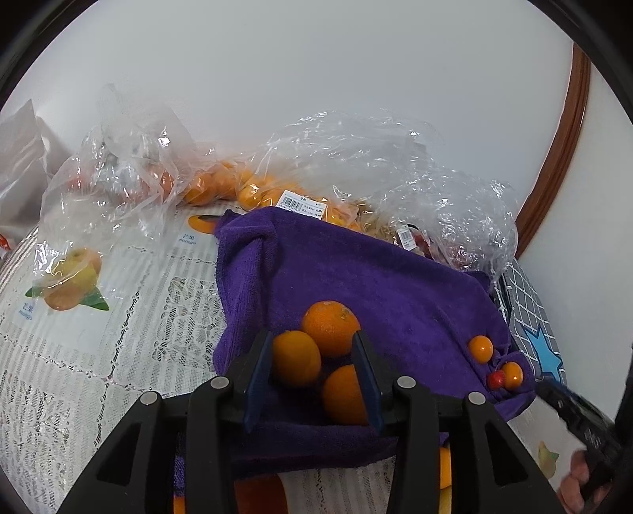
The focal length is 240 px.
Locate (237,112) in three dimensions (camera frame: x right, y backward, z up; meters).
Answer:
(-0.112, -0.290, 0.240)

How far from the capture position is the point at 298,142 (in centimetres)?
30.0

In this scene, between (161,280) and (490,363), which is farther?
(490,363)

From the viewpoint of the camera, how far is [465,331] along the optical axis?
259mm

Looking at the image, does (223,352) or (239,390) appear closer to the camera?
(239,390)

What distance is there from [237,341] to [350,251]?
17.9cm

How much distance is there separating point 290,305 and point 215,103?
0.32 meters

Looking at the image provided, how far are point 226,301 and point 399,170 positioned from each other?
1.076 ft

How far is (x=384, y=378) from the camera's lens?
0.08m

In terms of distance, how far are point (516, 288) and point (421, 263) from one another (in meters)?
0.28

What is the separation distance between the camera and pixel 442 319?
25.1cm

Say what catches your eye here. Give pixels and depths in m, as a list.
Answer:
- purple towel (380, 285): 0.265 m

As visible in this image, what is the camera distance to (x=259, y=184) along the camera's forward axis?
0.939 ft

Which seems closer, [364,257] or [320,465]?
[320,465]

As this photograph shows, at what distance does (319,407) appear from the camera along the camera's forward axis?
0.14 meters

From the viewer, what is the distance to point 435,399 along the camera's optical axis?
0.228 feet

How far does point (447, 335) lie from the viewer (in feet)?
0.78

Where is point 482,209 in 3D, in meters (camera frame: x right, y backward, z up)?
(0.271, -0.309, 0.102)
